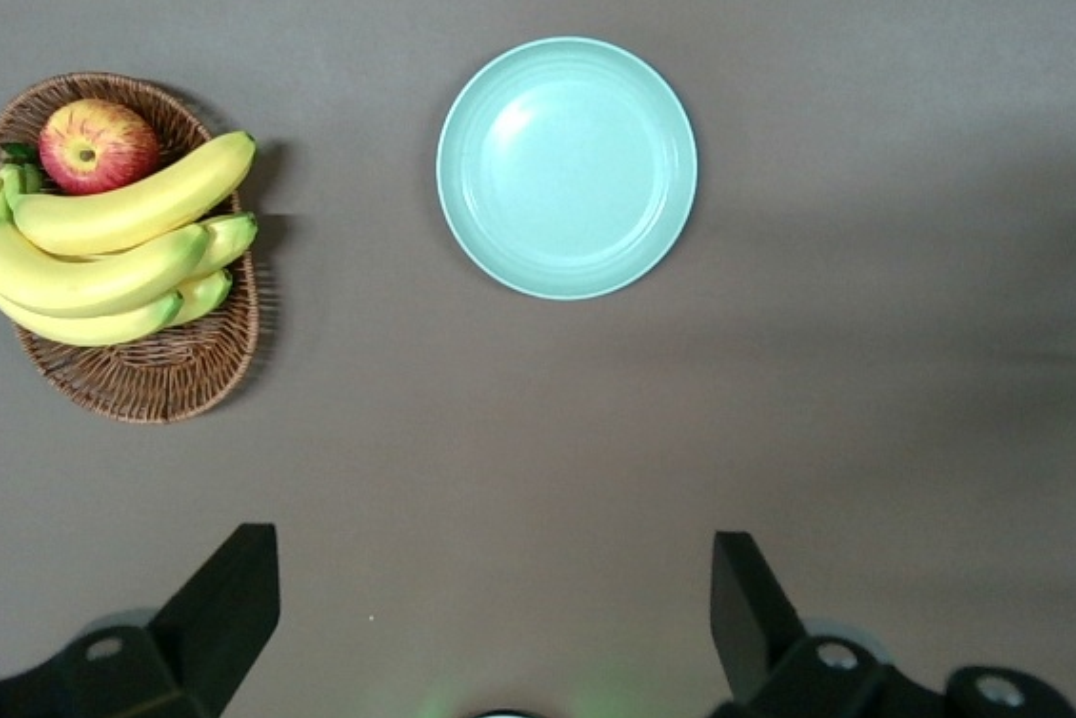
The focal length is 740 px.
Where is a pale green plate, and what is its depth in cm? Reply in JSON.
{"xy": [568, 166], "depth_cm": 57.9}
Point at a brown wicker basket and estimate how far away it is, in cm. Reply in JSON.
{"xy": [143, 381], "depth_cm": 61.9}
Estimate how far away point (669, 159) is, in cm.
57.0
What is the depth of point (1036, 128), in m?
0.571
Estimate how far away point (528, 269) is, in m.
0.590
